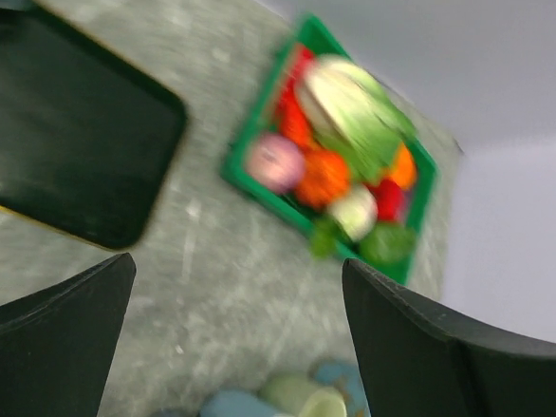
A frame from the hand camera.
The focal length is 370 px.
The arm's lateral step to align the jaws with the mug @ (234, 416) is 1 cm to the left.
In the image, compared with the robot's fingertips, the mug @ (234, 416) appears lower.
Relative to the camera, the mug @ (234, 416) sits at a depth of 39 cm.
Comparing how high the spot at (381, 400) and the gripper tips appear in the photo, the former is lower.
